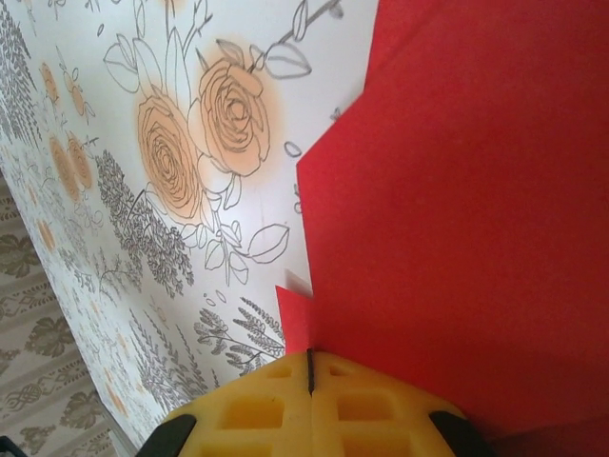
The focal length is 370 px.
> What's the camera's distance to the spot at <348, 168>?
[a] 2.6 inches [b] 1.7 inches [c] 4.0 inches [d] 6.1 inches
[a] 2.6 inches
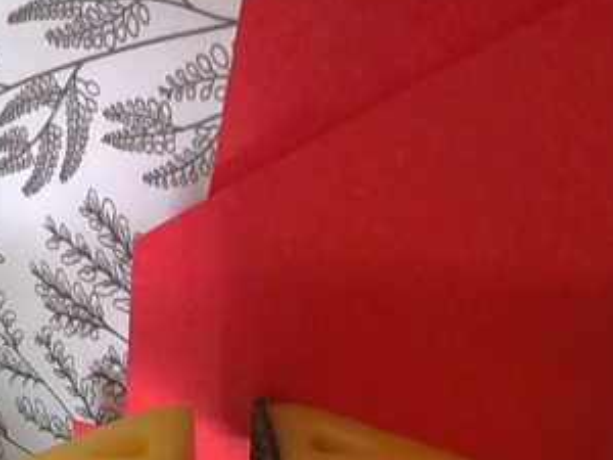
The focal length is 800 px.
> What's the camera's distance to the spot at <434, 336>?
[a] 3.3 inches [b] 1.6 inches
[a] 3.3 inches
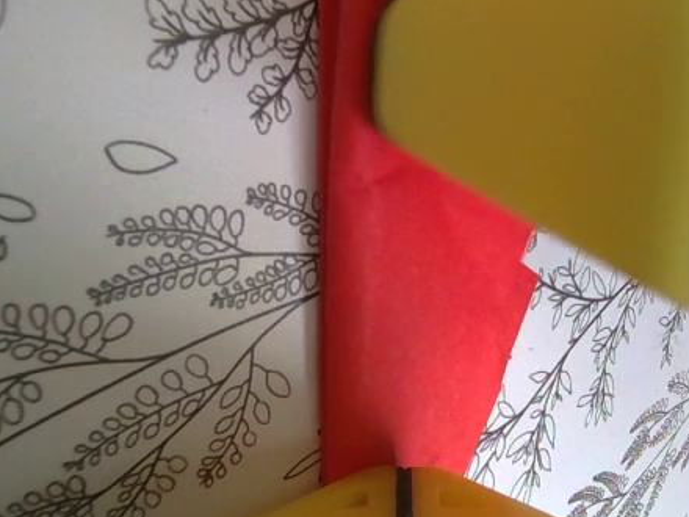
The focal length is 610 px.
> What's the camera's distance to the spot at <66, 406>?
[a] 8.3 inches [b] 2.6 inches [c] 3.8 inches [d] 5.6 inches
[b] 2.6 inches
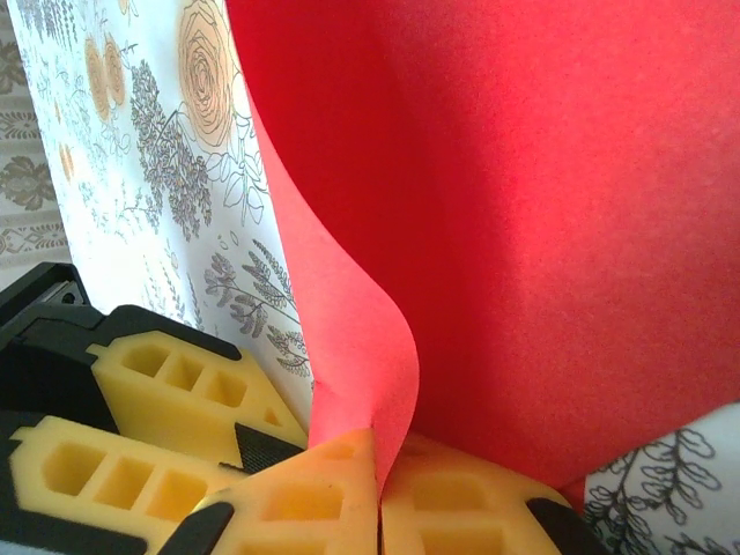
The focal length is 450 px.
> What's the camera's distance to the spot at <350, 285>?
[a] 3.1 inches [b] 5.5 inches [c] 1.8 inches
[a] 3.1 inches
